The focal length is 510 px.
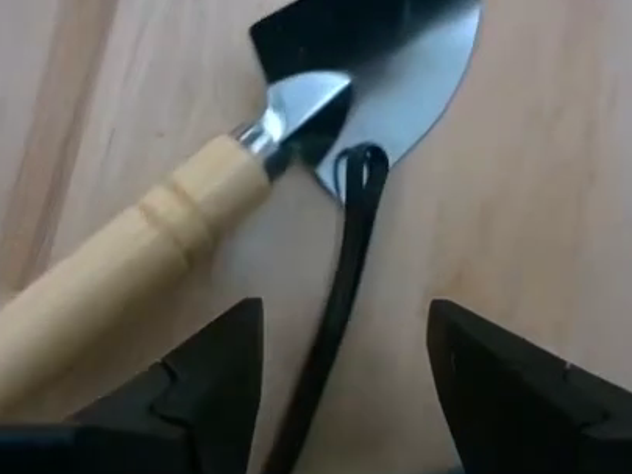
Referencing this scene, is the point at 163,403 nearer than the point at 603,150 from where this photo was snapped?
Yes

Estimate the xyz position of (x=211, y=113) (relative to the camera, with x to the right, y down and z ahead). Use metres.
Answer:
(-0.026, -0.031, 0.124)

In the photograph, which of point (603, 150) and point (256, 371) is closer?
point (256, 371)

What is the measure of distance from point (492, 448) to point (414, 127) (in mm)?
81

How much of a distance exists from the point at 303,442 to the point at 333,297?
3.6cm

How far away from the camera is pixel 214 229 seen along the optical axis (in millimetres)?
110

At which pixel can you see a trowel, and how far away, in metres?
(191,212), 0.106 metres

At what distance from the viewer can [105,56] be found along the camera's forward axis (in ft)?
0.384

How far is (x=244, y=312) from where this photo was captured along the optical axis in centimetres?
9.6

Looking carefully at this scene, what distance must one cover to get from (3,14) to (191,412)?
0.340 feet

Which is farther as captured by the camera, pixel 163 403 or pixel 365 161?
pixel 365 161

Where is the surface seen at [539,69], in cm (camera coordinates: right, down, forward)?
(6.8, -5.1, 15.5)

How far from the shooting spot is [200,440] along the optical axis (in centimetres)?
6.2

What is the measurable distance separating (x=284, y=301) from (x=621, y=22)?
0.470ft

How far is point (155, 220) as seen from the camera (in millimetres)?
103

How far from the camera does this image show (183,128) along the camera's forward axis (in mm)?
122

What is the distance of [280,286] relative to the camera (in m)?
0.128

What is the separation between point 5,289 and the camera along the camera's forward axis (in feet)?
0.358

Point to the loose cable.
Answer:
[337,290]
